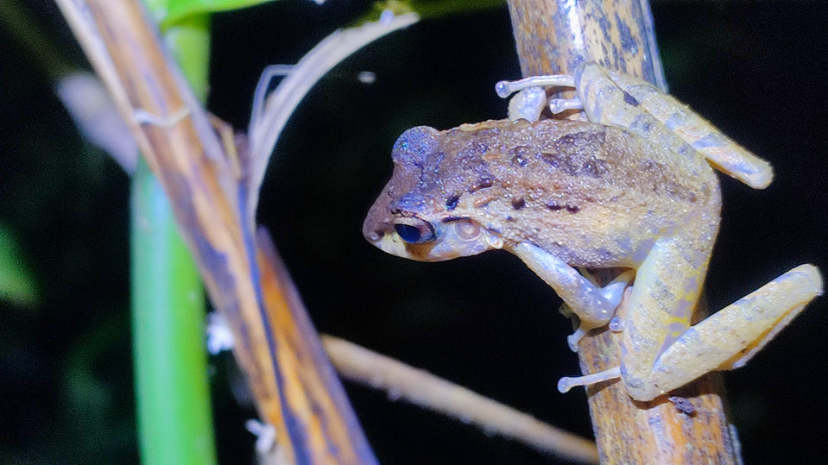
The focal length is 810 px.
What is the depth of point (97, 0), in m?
0.086
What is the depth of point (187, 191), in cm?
8.7
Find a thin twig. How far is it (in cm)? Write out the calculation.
Position in the image: (455, 400)
Edges: (322, 345), (597, 457)
Span in pixels = √((597 - 322)² + (457 - 345)²) = 297 px
True span ≈ 3.7 cm
Depth = focal length · true span / span in pixels = 810 · 3.7 / 297 = 10.1 cm
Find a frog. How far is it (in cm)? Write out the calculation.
Position in the image: (594, 217)
Edges: (407, 131), (797, 314)
Span in pixels = √((797 - 407)² + (314 - 131)²) = 431 px
True span ≈ 4.7 cm
Depth = focal length · true span / span in pixels = 810 · 4.7 / 431 = 8.8 cm
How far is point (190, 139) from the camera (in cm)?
8.8
